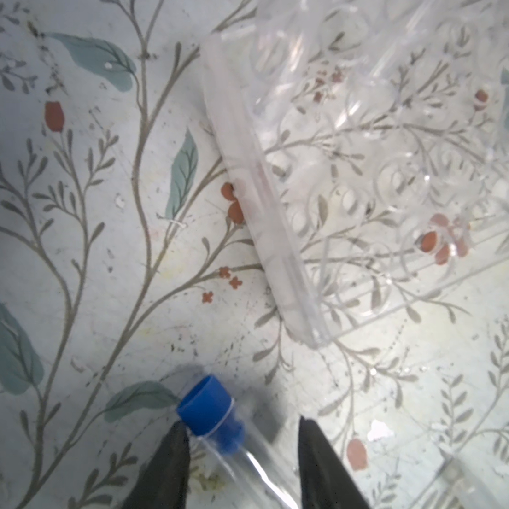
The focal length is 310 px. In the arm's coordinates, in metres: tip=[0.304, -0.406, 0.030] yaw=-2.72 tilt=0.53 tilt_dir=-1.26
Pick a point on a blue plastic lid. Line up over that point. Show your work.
Blue plastic lid: pixel (203, 409)
Going straight down, the gripper lands at: (238, 428)
Offset right in the image ≈ -0.011 m
Offset up in the image ≈ 0.008 m
Image right, in the arm's axes = (cos(yaw), sin(yaw)) = (cos(-2.72), sin(-2.72)) = (-0.912, -0.409)
Image up, in the arm's axes = (-sin(yaw), cos(yaw)) = (0.409, -0.912)
Move = offset right · image right + offset up · image up = -0.011 · (-0.912, -0.409) + 0.008 · (0.409, -0.912) = (0.013, -0.003) m
Target = tip + move = (0.304, -0.406) + (0.013, -0.003) = (0.317, -0.409) m
Length of the move = √(0.013² + (-0.003)²) = 0.013 m
Lined up before the move (within 0.02 m)? 0.013 < 0.02, so yes
